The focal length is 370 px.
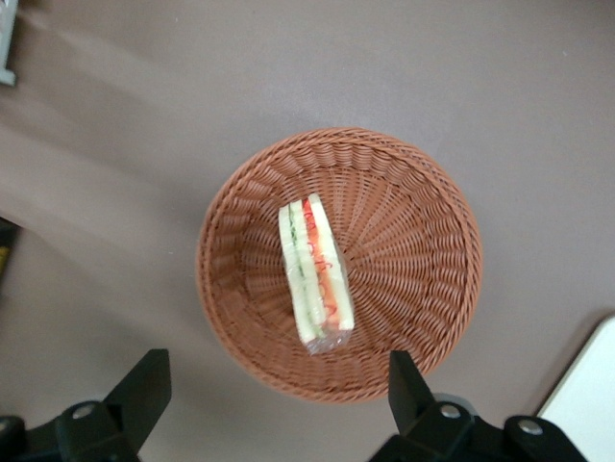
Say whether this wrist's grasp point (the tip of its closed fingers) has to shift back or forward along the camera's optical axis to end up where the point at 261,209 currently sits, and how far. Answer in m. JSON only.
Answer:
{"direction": "forward", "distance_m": 0.252}

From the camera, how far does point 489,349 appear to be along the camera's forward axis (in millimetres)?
455

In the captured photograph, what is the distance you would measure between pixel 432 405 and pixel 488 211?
1.205ft

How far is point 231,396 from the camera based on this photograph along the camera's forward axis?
47.3 centimetres

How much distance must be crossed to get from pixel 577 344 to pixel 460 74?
0.351 meters

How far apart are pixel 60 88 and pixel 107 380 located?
1.158ft

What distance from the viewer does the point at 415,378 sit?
0.402ft

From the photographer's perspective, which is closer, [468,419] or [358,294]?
[468,419]

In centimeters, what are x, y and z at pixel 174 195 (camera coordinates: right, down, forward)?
(-15.6, -4.6, 42.8)

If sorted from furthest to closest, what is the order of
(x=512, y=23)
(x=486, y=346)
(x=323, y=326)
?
(x=486, y=346) → (x=512, y=23) → (x=323, y=326)

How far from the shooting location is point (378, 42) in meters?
0.395

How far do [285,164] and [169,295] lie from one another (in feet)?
0.709

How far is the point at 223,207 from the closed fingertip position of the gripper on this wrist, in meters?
0.236

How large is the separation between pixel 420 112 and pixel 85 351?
0.495 meters

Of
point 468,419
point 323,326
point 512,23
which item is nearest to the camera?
point 468,419

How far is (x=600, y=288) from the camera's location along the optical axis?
17.28 inches

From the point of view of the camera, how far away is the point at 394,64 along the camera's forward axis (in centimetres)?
39.9

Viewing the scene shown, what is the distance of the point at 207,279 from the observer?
0.389 metres

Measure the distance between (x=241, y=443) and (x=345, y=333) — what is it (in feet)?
0.906

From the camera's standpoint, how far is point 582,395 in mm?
460

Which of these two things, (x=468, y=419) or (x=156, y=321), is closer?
(x=468, y=419)

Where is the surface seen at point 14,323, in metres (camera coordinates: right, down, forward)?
(-0.366, 0.109, 0.459)

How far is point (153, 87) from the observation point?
40.7 centimetres

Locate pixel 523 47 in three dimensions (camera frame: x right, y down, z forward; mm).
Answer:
(227, -200, 394)

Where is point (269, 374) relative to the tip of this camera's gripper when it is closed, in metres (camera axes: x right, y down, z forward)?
(-0.033, 0.101, 0.247)

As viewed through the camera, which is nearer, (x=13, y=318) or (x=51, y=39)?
(x=51, y=39)

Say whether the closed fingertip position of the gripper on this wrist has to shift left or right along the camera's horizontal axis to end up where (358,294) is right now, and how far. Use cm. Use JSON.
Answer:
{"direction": "right", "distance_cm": 6.8}
